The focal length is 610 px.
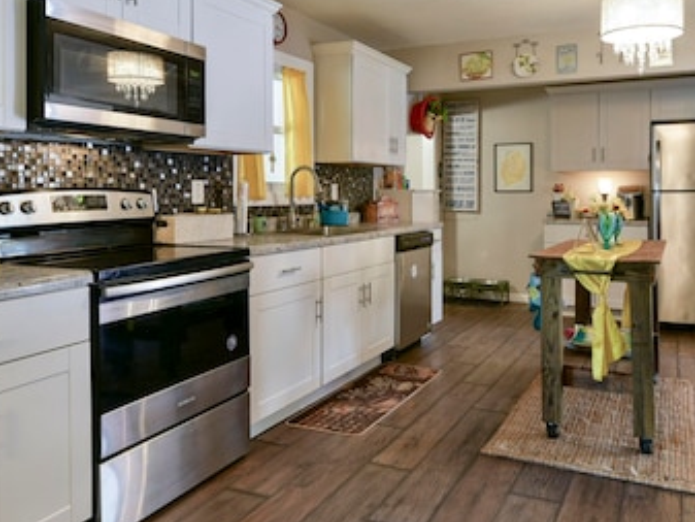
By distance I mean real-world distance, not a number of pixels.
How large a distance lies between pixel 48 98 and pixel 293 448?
176 centimetres

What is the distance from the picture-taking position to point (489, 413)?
10.5ft

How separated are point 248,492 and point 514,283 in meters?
4.21

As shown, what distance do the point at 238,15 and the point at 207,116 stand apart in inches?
22.5

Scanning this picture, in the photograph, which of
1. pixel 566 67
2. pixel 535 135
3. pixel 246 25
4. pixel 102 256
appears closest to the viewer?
pixel 102 256

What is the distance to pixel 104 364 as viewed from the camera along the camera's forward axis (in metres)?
2.11

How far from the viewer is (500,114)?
602cm

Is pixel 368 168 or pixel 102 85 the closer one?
pixel 102 85

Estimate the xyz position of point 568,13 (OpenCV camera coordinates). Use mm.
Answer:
(1543, -1729, 3937)

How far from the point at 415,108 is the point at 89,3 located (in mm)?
3512

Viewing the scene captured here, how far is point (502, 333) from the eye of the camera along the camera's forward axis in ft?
16.0

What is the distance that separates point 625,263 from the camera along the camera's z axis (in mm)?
2607

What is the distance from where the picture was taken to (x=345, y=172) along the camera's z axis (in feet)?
15.6

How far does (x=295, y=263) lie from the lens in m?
3.07

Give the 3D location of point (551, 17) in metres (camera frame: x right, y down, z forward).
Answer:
(1.46, -1.74, 4.04)

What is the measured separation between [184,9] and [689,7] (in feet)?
10.8

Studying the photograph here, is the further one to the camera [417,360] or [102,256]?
[417,360]

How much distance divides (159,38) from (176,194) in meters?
0.92

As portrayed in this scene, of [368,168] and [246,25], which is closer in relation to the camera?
[246,25]

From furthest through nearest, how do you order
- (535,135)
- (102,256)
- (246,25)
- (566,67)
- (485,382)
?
(535,135) → (566,67) → (485,382) → (246,25) → (102,256)

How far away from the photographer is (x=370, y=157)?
4.47 m

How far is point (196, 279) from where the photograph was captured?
2384mm

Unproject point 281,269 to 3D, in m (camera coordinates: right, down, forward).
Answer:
(-0.30, 0.03, 2.97)
